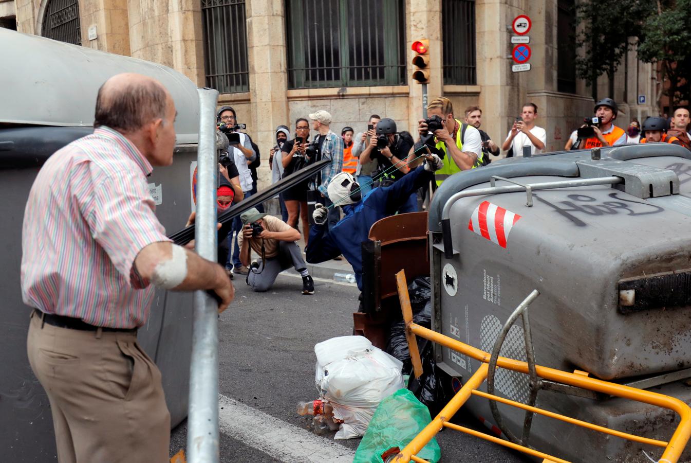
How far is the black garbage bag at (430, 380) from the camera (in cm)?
367.0
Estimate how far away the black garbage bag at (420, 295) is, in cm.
418.8
